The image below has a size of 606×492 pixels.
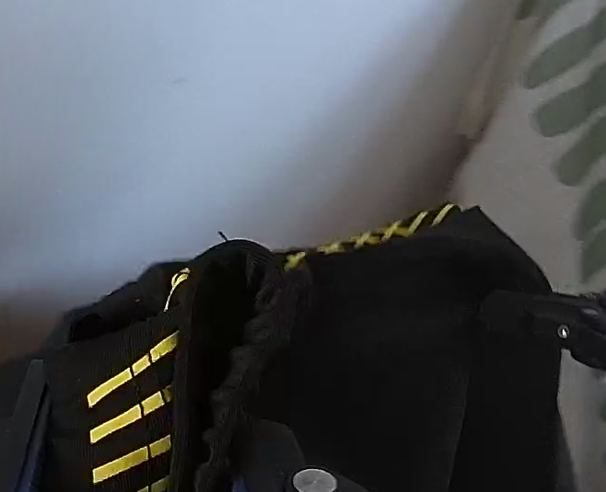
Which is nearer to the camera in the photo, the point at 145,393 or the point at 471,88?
the point at 145,393

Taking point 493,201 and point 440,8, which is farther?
point 493,201

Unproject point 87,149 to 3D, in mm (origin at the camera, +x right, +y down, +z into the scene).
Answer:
(-103, -47, 256)

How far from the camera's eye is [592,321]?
19.6 cm

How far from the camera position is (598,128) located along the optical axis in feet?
1.389

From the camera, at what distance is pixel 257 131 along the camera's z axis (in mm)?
335

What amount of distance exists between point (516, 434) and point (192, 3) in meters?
0.250

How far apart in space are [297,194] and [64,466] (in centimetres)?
33.0

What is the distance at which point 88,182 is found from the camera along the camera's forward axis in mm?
269

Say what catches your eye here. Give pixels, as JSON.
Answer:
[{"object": "pants", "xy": [374, 402]}]

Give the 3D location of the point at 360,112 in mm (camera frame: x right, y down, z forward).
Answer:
(44, -94, 401)

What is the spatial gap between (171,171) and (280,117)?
79 mm

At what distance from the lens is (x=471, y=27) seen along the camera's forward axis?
0.444 m

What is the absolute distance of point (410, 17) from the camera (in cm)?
37.5

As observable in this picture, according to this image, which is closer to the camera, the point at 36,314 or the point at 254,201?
the point at 36,314

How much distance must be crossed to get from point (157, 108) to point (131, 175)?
40mm

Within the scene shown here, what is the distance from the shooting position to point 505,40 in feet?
1.568

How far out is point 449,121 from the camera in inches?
20.07
